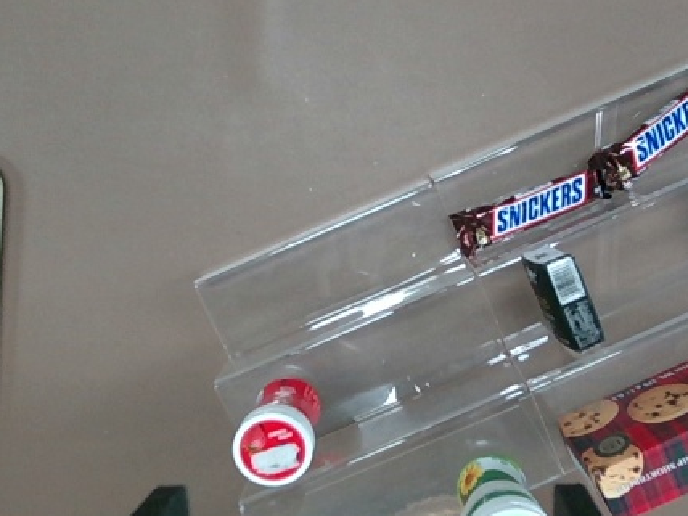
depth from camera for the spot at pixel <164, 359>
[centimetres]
Roughly 60.4 cm.
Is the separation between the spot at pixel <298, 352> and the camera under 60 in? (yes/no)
Yes
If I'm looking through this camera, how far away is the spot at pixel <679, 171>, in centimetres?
I'd estimate 54.7 cm.
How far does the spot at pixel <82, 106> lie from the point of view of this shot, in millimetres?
It's about 584 mm away.
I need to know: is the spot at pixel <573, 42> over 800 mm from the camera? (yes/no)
No
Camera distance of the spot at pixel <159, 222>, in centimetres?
58.9 cm from the camera.
